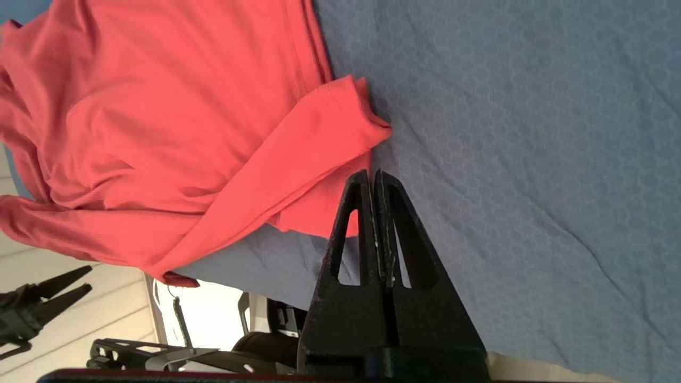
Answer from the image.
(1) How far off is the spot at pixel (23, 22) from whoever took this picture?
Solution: approx. 41.4 cm
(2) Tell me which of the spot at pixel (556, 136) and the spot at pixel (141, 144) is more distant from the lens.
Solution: the spot at pixel (141, 144)
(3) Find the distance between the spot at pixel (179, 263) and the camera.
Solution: approx. 37.3 cm
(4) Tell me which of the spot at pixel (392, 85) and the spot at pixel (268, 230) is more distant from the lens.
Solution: the spot at pixel (268, 230)
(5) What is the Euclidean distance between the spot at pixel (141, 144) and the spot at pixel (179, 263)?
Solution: approx. 13.0 cm
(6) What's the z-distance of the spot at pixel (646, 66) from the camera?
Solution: approx. 16.0 cm
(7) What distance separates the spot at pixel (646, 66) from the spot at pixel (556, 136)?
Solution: approx. 4.6 cm
